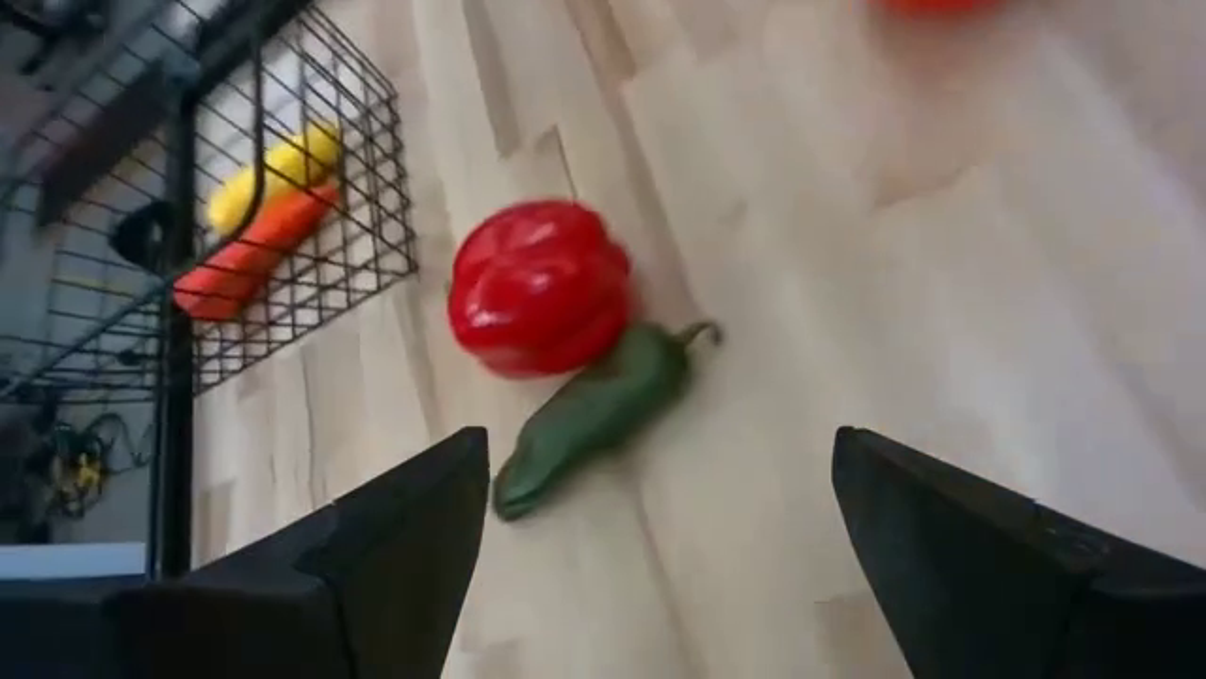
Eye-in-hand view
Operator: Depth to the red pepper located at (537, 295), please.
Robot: The red pepper located at (537, 295) sits about 258 mm away.
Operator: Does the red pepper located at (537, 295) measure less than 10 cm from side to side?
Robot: yes
